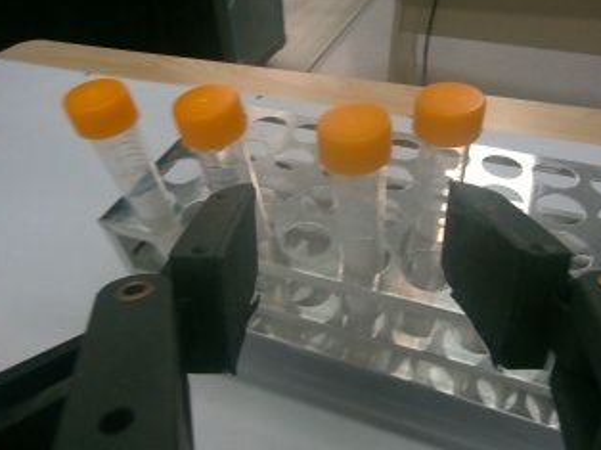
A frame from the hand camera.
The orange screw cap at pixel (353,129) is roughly 0.019 m across.
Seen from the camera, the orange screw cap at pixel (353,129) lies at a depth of 0.111 m.
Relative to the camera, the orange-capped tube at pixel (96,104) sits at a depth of 0.131 m.
